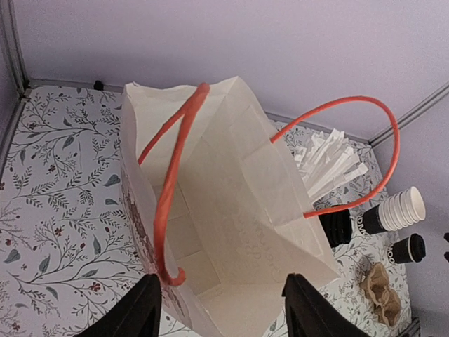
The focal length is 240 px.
Would a 10 inches advance of the TCP along its approach vector fall short of the white paper bag at (239, 232)? -> No.
From the wrist camera, does the white paper bag at (239, 232) show up left or right of the gripper? Answer in a sentence. -> Aligning the TCP with the white paper bag at (239, 232) requires a shift to the right.
